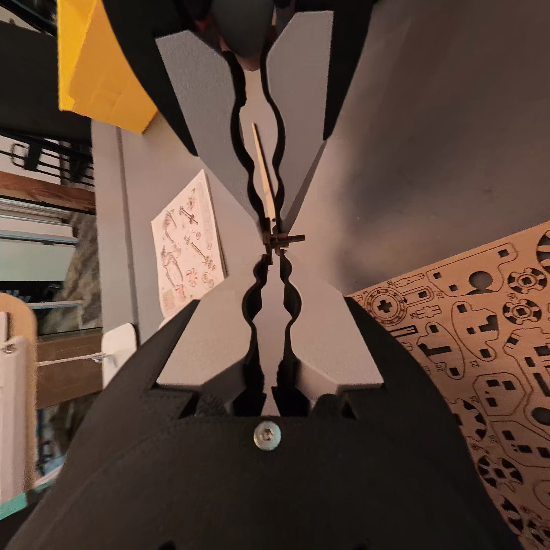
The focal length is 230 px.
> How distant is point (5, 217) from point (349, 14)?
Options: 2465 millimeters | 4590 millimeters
4590 millimeters
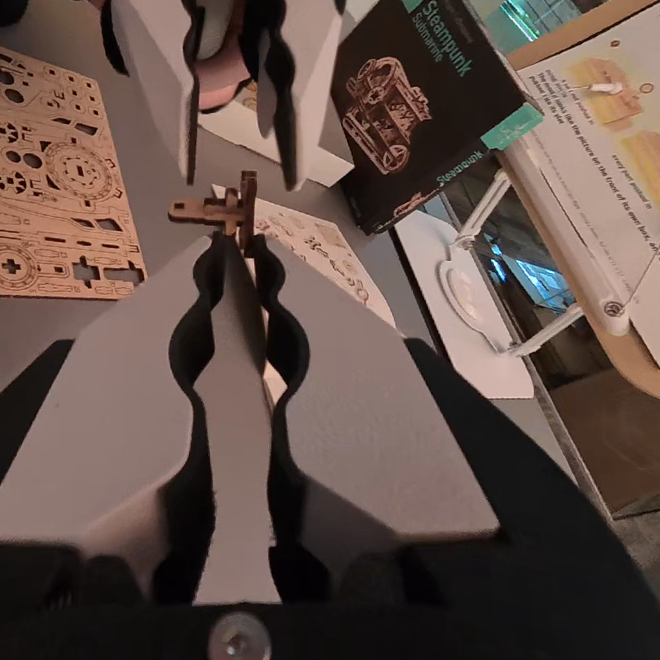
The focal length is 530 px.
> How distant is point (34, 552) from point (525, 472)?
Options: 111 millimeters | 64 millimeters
64 millimeters
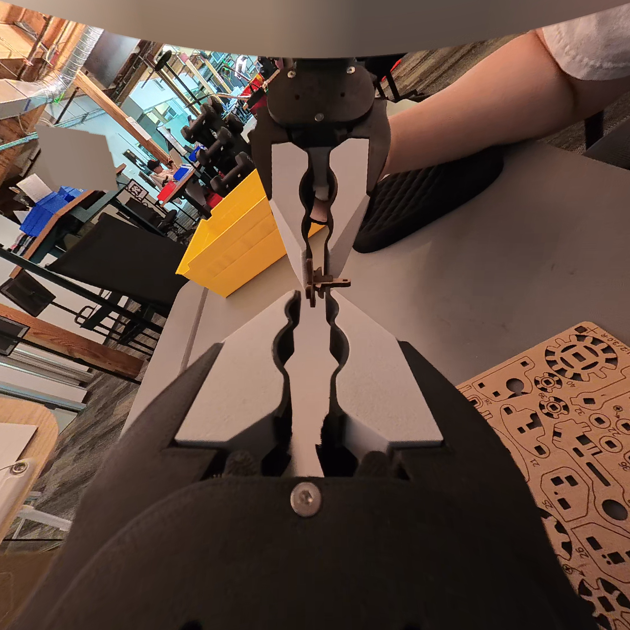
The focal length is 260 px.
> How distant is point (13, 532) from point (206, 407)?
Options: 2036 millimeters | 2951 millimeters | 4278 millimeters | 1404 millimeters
4278 millimeters
